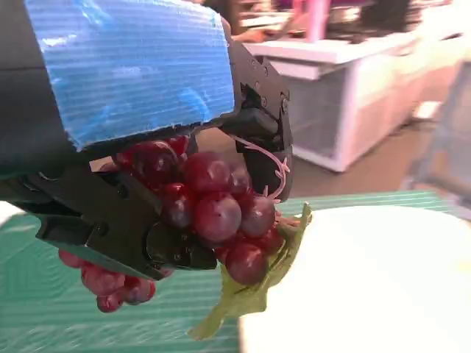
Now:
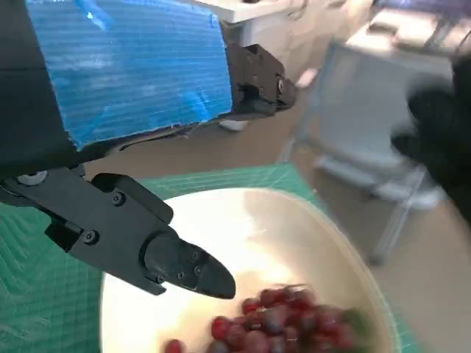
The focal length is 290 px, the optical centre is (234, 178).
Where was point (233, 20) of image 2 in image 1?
[336, 61]
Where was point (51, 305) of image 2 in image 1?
[180, 311]
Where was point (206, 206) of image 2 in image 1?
[335, 224]
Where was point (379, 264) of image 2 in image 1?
out of view
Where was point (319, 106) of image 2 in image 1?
[445, 138]
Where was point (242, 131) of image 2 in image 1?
[347, 174]
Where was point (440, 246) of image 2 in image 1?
out of view
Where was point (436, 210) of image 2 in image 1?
out of view
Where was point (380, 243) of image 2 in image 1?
out of view
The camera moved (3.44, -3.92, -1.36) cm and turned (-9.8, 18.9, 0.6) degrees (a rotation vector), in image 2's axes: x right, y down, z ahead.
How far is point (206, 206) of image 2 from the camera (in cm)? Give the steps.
In image 1: (335, 224)
Lens distortion: small
Corrected for the turn = (335, 224) rotated by (9.8, -18.9, -0.6) degrees = (235, 172)
Shift in y = 172 - 206 = -34 px
Pixels from centre = 172 - 178 = -6 px
Depth = (focal length × move down - pixels from centre × move ahead) / shift = (290 × (-3.92) - (-6) × (-1.36)) / (-34) = (-1136.8 - 8.16) / (-34) = -1144.96 / (-34) = 33.7 cm
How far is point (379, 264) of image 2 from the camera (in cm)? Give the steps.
In image 1: out of view, so can't triangulate
Depth ≈ 133.7 cm
